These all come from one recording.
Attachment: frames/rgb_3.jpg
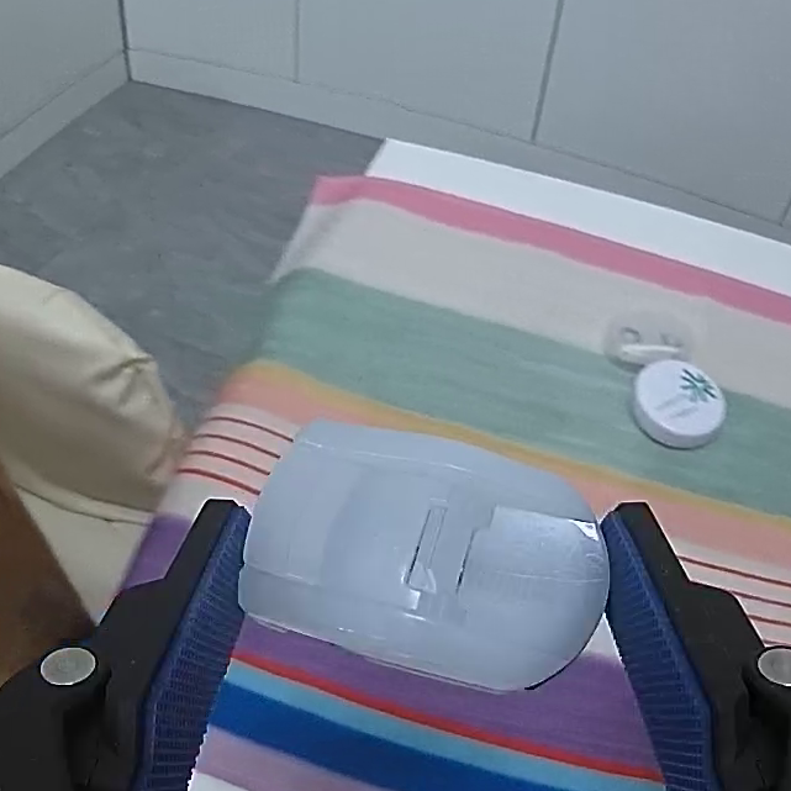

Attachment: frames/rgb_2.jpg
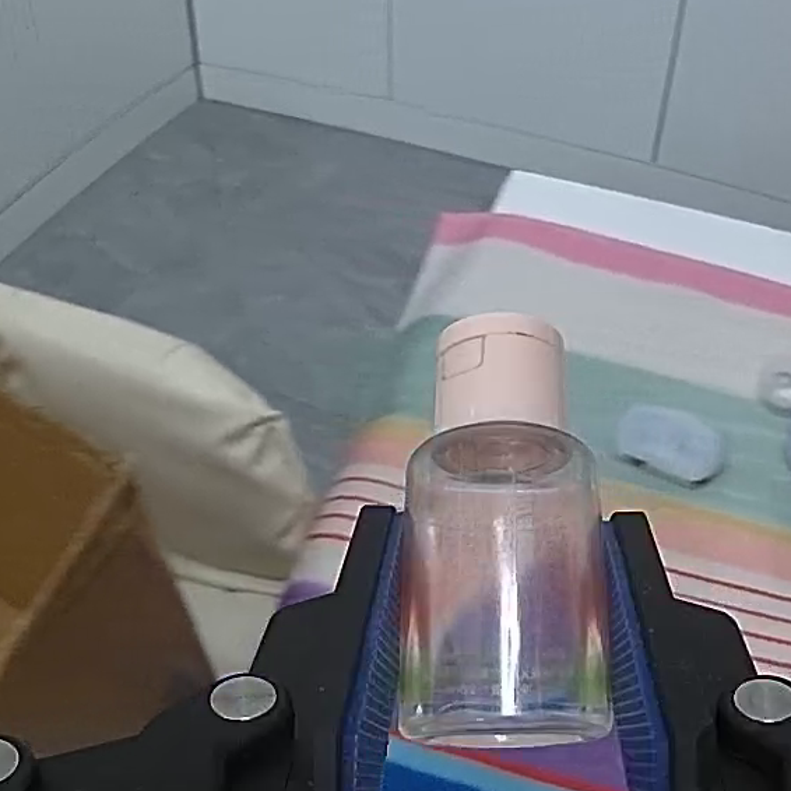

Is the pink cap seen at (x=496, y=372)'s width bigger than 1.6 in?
no
